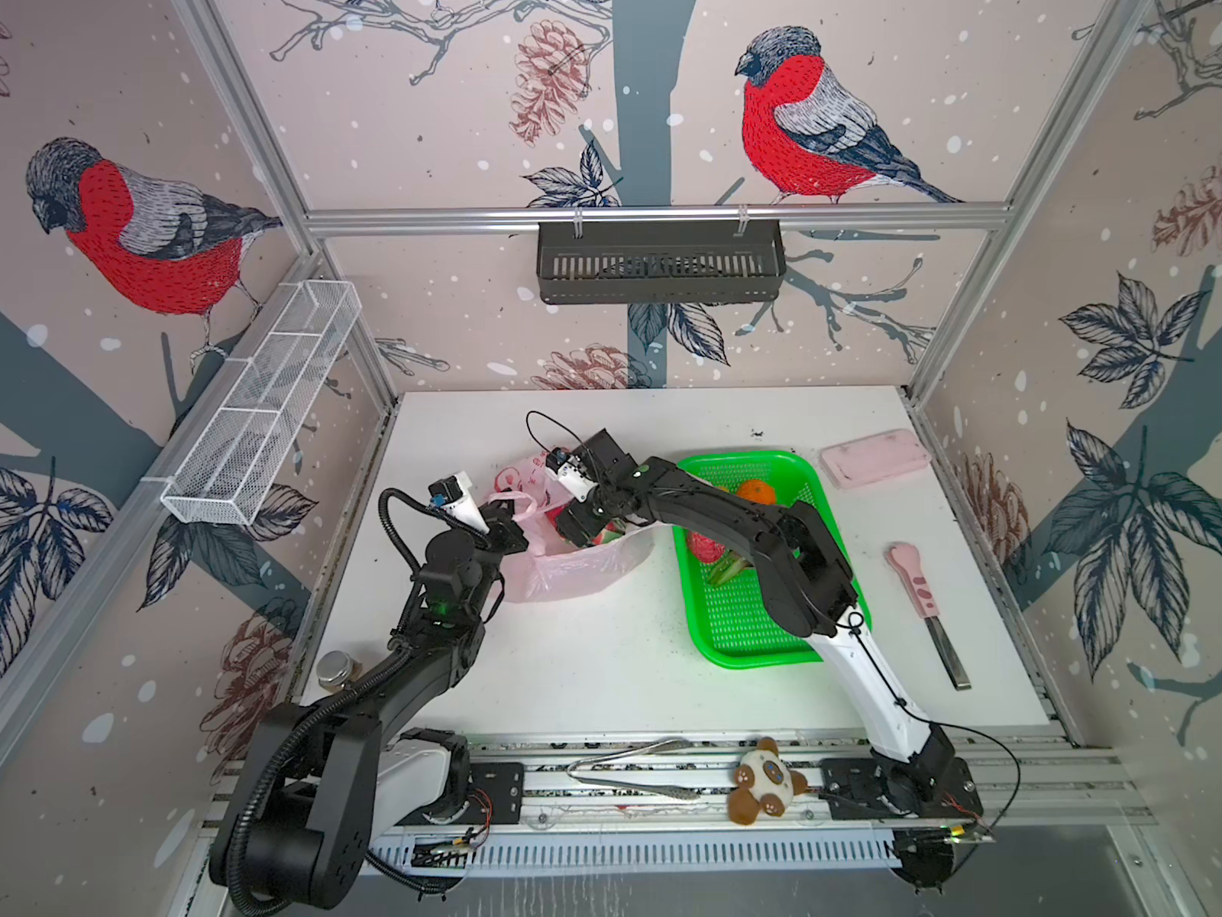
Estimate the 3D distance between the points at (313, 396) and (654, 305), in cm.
65.1
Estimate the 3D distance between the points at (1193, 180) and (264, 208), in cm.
127.3
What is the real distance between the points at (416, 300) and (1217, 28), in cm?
120.9
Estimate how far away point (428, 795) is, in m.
0.614
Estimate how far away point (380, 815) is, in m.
0.516
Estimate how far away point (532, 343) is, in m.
1.201
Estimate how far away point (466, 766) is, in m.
0.682
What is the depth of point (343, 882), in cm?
41.8
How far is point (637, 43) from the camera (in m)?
0.811
